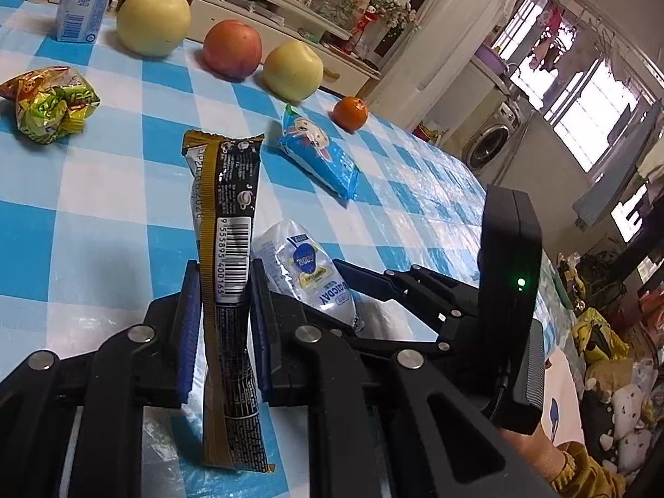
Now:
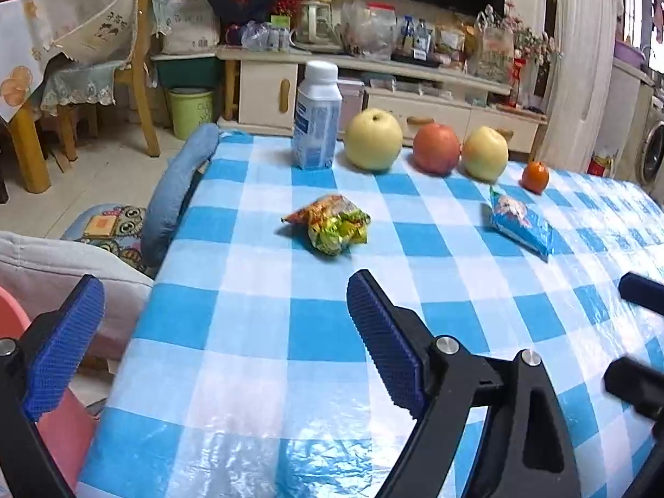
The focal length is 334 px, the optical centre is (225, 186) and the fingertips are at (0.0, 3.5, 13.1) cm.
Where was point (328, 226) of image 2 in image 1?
[36, 103]
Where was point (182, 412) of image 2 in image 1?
out of view
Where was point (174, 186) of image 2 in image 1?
out of view
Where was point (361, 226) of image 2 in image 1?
[80, 109]
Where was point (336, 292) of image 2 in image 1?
[28, 193]
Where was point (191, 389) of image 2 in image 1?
out of view
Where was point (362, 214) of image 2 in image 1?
[88, 94]
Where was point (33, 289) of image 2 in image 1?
out of view
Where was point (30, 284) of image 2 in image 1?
out of view
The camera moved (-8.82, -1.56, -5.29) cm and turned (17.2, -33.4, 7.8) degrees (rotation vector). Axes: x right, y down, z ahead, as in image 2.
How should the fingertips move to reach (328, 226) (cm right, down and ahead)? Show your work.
Match in image 1: (36, 103)
Lens distortion: too large to triangulate
Depth by eye ≈ 27.5 cm
Right of the camera ≈ 8.9 cm
Down from the camera ≈ 3.5 cm
From the fingertips = (right, down, depth) - fingertips = (8.9, 3.5, 27.5) - (0.0, 3.5, 13.1) = (8.9, 0.0, 14.4) cm
Between the fingers? no
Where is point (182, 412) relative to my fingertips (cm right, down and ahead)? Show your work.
Match in image 1: out of view, so can't triangulate
Depth by eye ≈ 16.5 cm
Right of the camera ≈ -2.6 cm
Down from the camera ≈ 13.5 cm
From the fingertips = (right, down, depth) - fingertips = (-2.6, 13.5, 16.5) - (0.0, 3.5, 13.1) = (-2.6, 10.0, 3.4) cm
Between the fingers? no
